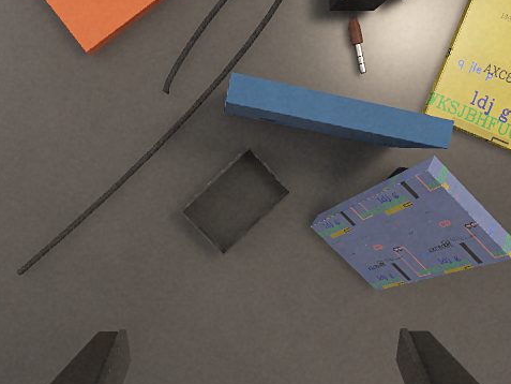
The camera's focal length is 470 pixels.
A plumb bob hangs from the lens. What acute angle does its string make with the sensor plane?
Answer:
About 82°.
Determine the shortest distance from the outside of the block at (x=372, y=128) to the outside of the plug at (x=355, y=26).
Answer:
About 4.3 cm.
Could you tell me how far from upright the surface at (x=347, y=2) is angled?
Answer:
About 0°.
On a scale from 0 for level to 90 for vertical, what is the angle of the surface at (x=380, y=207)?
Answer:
About 54°.
